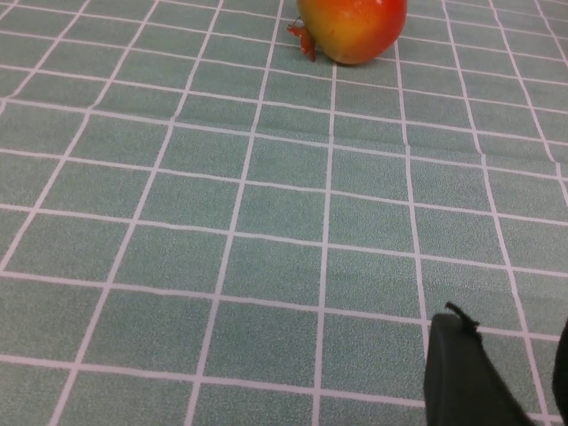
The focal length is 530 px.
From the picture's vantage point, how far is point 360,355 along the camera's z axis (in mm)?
233

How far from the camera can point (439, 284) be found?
266 millimetres

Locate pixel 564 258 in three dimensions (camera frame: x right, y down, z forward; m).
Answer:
(0.153, 0.025, 0.287)

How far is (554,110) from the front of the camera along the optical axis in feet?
1.276

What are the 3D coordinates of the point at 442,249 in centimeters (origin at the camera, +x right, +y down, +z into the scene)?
(8.5, 2.0, 28.2)

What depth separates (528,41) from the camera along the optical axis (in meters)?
0.464

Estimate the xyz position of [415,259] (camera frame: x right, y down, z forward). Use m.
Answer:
(0.068, 0.024, 0.275)

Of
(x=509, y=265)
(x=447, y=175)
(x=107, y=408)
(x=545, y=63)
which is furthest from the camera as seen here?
(x=545, y=63)

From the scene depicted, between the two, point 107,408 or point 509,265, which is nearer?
point 107,408

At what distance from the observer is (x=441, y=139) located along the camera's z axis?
0.349 meters

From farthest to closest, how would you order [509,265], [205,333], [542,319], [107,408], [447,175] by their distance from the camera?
[447,175] → [509,265] → [542,319] → [205,333] → [107,408]

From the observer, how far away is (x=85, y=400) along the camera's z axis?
0.209 metres

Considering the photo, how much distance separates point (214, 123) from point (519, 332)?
211mm

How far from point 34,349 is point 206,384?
7.1cm

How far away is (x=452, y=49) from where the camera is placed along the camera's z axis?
43.6cm

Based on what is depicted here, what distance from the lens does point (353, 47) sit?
14.69 inches

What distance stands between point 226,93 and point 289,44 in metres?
0.085

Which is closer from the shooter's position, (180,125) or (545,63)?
(180,125)

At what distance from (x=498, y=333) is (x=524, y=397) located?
3.2 cm

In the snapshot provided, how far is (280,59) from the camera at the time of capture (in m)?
0.398

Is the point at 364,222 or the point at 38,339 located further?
the point at 364,222

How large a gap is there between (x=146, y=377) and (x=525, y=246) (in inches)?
8.17

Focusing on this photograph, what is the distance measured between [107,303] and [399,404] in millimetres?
133
